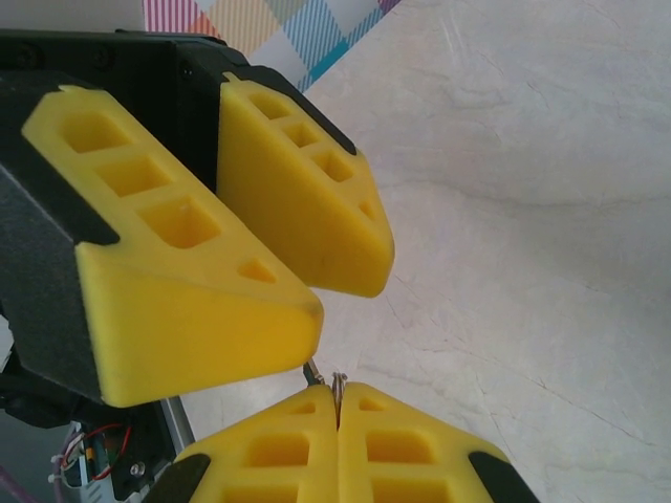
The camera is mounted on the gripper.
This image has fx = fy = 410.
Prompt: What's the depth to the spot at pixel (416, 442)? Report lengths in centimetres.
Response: Estimated at 7.1 centimetres.

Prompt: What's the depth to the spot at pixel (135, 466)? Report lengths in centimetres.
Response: Estimated at 39.8 centimetres.

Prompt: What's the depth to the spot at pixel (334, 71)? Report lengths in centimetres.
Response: Estimated at 64.2 centimetres.

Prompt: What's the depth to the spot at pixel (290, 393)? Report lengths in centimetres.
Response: Estimated at 36.9 centimetres.

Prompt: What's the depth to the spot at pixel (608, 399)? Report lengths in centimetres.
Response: Estimated at 25.4 centimetres.

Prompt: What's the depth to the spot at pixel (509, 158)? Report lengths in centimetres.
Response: Estimated at 39.1 centimetres.

